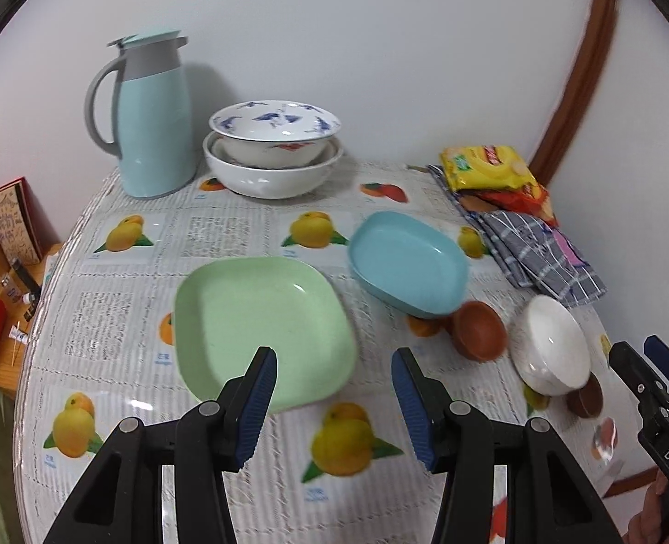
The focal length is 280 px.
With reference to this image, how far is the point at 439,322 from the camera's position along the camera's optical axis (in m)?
0.295

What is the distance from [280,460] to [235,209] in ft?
0.980

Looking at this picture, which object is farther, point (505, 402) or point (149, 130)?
point (149, 130)

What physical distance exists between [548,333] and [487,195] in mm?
309

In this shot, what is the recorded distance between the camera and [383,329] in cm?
27.6

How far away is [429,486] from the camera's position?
0.178 m

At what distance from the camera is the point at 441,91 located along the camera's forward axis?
44.6 cm

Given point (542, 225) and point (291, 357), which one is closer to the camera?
point (291, 357)

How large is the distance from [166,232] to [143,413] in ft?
0.708

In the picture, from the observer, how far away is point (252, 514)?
0.474 ft

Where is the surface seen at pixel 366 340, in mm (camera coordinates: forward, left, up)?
(265, -31, -66)

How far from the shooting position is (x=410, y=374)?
0.094m

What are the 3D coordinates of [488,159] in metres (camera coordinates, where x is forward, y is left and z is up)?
(0.453, -0.292, 0.216)

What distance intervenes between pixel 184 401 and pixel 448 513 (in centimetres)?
21.9

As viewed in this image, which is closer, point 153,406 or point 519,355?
point 153,406

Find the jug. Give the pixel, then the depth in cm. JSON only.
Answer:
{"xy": [152, 119], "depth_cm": 26.6}

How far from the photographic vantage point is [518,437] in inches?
2.38

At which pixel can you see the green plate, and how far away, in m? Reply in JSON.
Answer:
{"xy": [256, 326], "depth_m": 0.242}

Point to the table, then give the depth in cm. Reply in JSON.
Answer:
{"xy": [122, 331], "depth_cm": 21.3}

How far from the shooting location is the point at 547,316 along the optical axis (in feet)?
0.924
